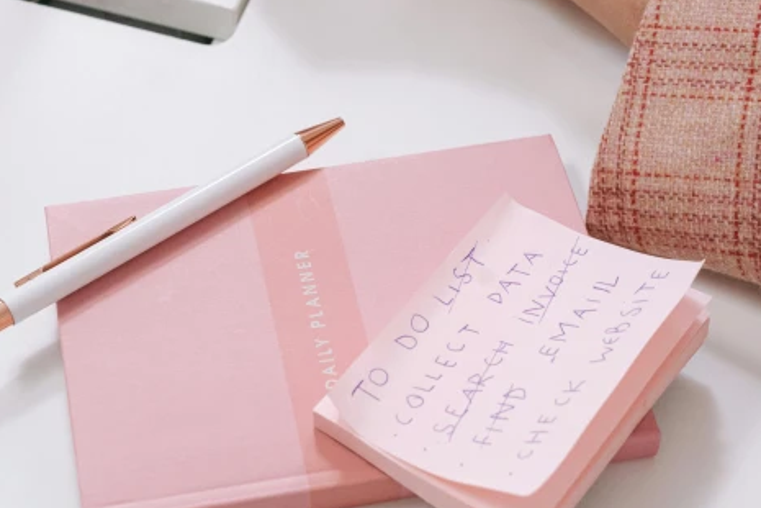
**Question:** how far is it the pink book cover seen at <262, 338> to the handwritten note seen at <508, 349>
1) 13.8 centimeters
2) 7.2 centimeters
3) 3.8 centimeters
4) 26.3 centimeters
**Answer:** 2

**Question:** I'd like to know the distance between pixel <706, 421> and the pen clip seen at <76, 251>.
1) 39.9 centimeters
2) 27.9 centimeters
3) 19.5 centimeters
4) 57.2 centimeters
**Answer:** 3

**Question:** What's the camera depth reading for pixel <100, 480>?
1) 53.5 centimeters
2) 14.9 centimeters
3) 7.8 centimeters
4) 28.2 centimeters
**Answer:** 1

**Question:** The white ballpoint pen — depth?
1) 58.0 centimeters
2) 91.2 centimeters
3) 143.6 centimeters
**Answer:** 1

**Question:** Which has the larger depth value, pixel <444, 77> or the pink book cover seen at <262, 338>?
1) pixel <444, 77>
2) the pink book cover seen at <262, 338>
**Answer:** 1

**Question:** What's the depth to the pen clip?
1) 35.5 centimeters
2) 57.8 centimeters
**Answer:** 2

**Question:** From where this photo was taken, how far away is the handwritten note?
1) 135.4 centimeters
2) 86.7 centimeters
3) 55.5 centimeters
4) 211.4 centimeters
**Answer:** 3

